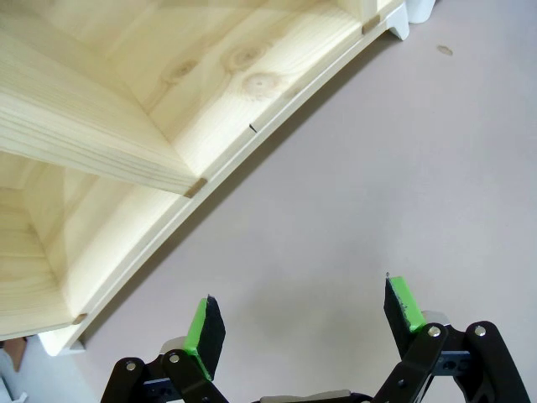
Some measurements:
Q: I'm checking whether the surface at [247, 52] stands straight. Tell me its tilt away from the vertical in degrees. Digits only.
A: 88
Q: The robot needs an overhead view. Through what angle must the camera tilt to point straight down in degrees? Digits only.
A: 18
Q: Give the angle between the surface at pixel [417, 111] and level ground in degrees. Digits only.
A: 0
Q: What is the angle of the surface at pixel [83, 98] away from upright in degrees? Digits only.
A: 1
